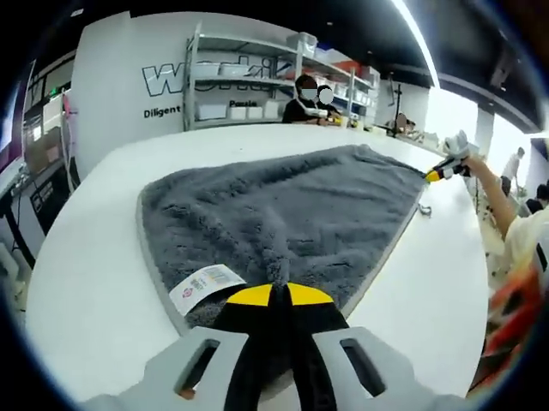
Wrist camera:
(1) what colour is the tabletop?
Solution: the tabletop is white.
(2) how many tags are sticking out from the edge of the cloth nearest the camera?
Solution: there's one tag sticking out there.
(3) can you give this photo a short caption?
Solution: a gripper reaches over a fluffy cloth spread on a table in a busy workspace.
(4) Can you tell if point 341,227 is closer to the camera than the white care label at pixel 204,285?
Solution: nope
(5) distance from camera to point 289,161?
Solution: 306 millimetres
